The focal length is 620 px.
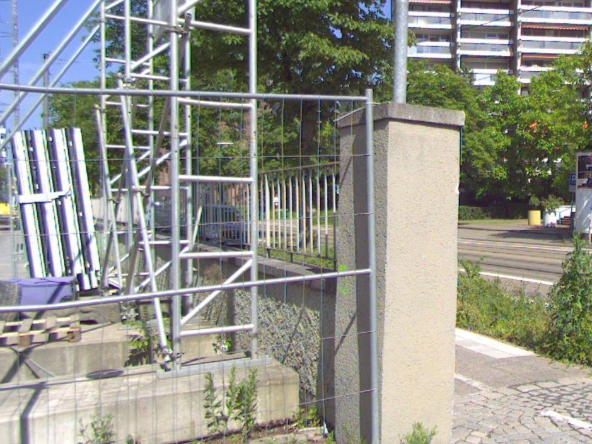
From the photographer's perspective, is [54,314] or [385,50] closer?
[385,50]

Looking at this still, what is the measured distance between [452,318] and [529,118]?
40.5 metres

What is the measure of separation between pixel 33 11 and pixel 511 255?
50.6 feet

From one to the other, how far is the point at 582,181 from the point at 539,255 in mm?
11117

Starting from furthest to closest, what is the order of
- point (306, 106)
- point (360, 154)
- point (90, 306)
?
point (306, 106), point (90, 306), point (360, 154)

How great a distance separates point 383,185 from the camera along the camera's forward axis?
10.6ft

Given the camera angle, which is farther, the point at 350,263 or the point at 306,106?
the point at 306,106

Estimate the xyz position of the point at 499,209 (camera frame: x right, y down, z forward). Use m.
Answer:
(16.93, -0.98, 49.79)

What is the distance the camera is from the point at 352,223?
347 cm

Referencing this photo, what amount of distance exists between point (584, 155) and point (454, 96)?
14.2 m

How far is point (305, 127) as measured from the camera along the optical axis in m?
15.4

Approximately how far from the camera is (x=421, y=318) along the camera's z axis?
8.25m

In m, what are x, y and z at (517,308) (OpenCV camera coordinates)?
(2.96, 1.13, 7.96)

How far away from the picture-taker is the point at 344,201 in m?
3.53

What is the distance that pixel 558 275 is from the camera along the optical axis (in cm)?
641

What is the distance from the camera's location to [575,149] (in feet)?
86.6

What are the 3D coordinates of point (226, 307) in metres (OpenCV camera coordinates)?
(-0.63, 0.77, 6.12)

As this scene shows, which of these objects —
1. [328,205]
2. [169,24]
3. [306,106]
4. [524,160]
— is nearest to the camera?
[328,205]

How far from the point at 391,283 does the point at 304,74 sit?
1160cm

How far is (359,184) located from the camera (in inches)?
129

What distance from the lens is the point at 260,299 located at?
5.15m

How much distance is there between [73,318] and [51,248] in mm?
3259

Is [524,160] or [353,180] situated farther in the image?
[524,160]
